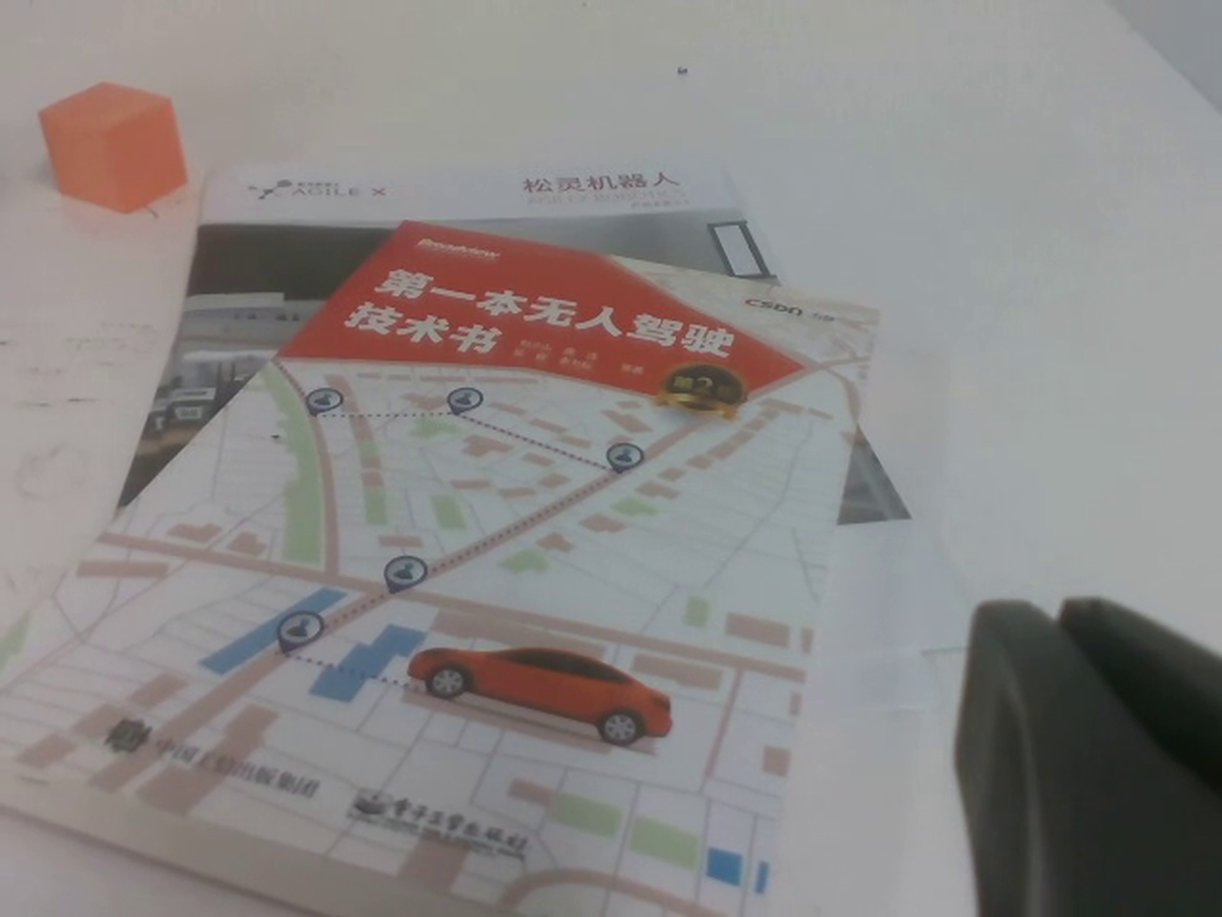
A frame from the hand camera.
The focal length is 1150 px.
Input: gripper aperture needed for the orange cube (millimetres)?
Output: 51 mm
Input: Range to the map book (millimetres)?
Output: 301 mm
